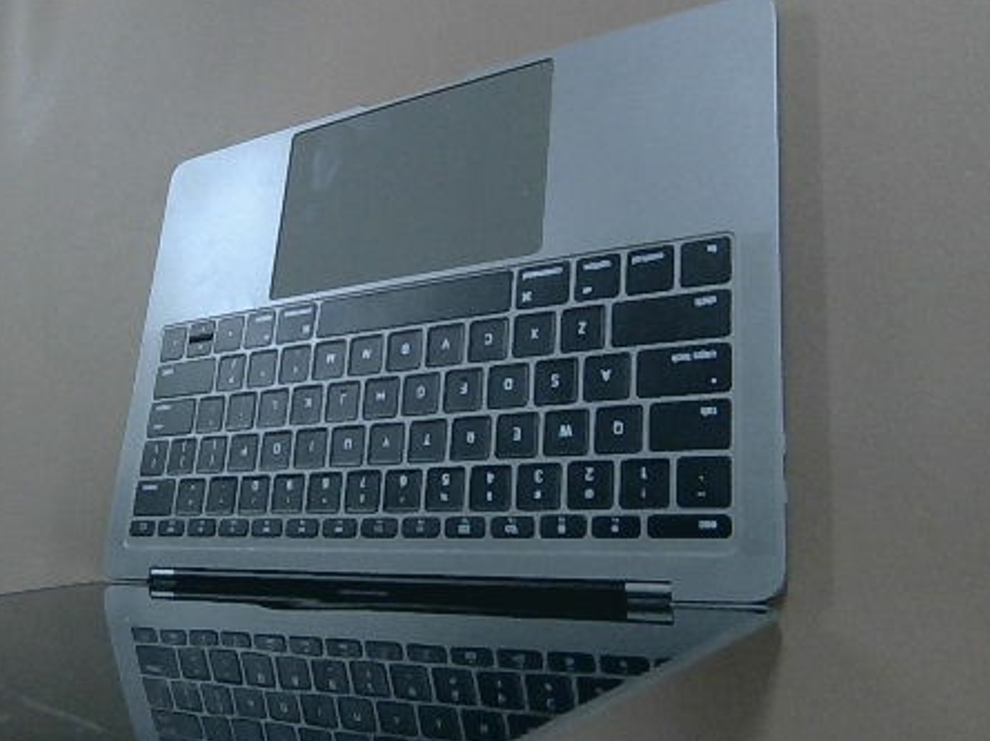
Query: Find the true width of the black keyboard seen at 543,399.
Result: 101 mm.
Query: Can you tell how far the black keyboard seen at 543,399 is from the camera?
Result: 363 mm.
